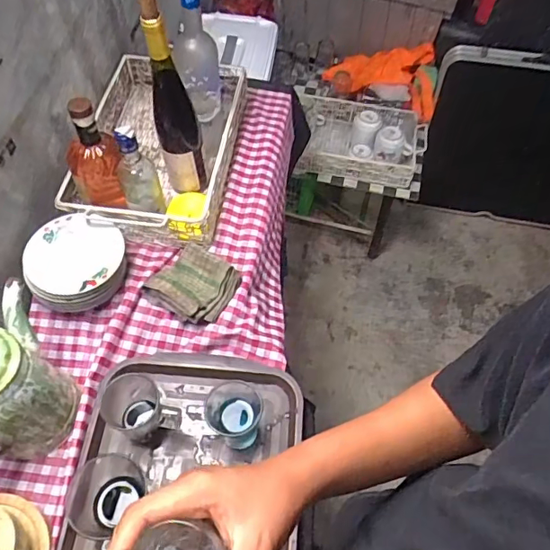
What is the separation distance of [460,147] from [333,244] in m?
0.56

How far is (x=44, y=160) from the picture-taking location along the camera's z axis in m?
0.83

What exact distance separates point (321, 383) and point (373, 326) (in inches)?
10.74

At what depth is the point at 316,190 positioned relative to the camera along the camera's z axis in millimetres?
1849

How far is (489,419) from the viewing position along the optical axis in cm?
40.3

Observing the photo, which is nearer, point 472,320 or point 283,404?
point 283,404

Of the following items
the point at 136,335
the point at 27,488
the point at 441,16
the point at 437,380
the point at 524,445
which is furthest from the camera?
the point at 441,16

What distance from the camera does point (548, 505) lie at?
240mm

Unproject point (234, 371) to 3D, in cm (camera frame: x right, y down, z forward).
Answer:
(-6.3, 15.0, 77.5)

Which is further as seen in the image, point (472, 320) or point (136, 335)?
point (472, 320)

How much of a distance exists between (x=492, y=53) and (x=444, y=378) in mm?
1435

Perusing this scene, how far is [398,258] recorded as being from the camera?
1850 millimetres

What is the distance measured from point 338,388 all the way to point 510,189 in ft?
3.24

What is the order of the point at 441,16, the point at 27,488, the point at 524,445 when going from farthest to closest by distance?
the point at 441,16, the point at 27,488, the point at 524,445

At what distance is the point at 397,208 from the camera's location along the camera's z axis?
1.87 m

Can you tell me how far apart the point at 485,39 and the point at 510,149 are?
0.37 m

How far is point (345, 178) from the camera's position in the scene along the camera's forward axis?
1492 mm

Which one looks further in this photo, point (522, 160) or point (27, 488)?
point (522, 160)

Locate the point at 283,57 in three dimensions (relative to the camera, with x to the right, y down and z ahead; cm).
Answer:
(2.9, -75.2, 172.4)

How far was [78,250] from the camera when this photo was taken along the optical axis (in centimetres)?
80.4

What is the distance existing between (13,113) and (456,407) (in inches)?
27.94

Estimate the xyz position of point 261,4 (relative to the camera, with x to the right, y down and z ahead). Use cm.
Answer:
(-4.9, -102.9, 189.8)

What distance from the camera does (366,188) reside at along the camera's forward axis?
150.2cm
